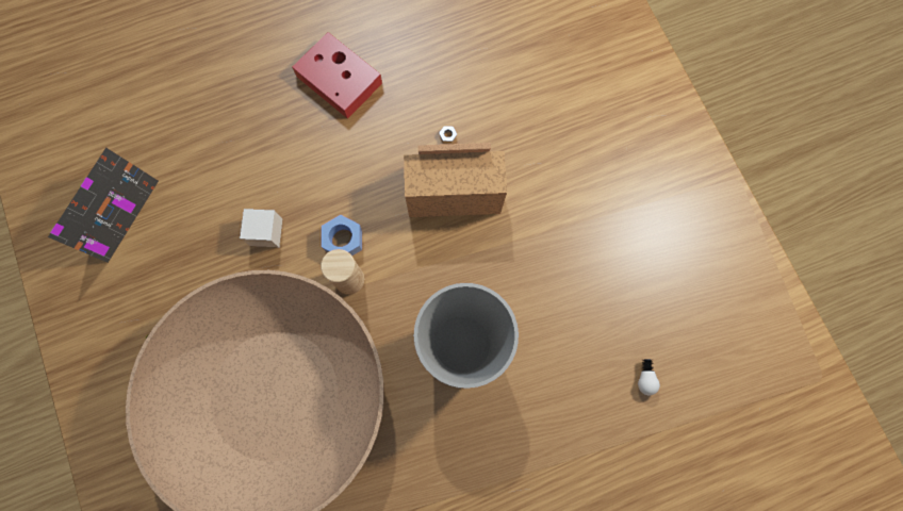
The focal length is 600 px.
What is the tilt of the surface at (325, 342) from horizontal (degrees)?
32 deg
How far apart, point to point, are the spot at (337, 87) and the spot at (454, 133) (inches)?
5.4 in
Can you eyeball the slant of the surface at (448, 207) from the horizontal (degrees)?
90 deg
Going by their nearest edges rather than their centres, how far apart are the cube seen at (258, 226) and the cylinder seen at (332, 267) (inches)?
2.7 in
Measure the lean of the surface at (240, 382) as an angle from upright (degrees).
90 deg
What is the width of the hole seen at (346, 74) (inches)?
0.4 in
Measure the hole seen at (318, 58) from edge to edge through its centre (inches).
0.4 in
